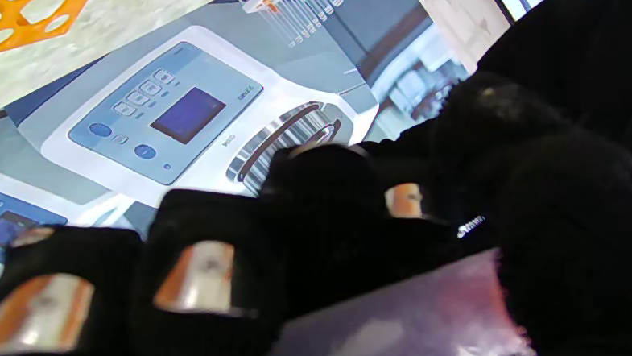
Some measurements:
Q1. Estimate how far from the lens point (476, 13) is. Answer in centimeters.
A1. Approximately 256.9 cm

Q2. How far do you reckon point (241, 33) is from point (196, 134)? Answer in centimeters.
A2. Approximately 29.6 cm

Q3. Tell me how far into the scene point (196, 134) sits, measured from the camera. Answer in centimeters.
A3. Approximately 73.4 cm

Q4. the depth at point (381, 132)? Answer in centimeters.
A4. Approximately 108.8 cm

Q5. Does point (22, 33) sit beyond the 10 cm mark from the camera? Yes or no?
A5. Yes

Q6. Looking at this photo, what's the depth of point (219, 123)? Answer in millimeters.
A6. Approximately 777 mm

